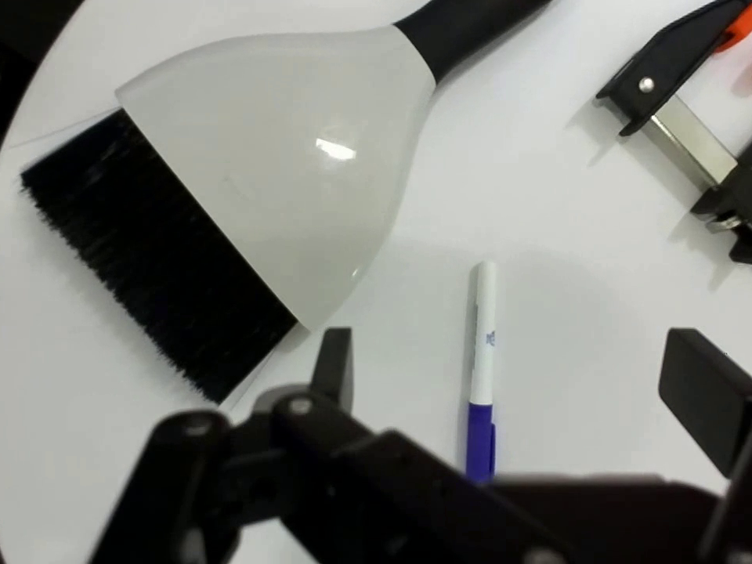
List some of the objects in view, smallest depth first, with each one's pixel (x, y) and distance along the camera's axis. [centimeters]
1. white brush with black bristles: [239, 191], 26.7 cm
2. white marker with purple cap: [481, 435], 29.9 cm

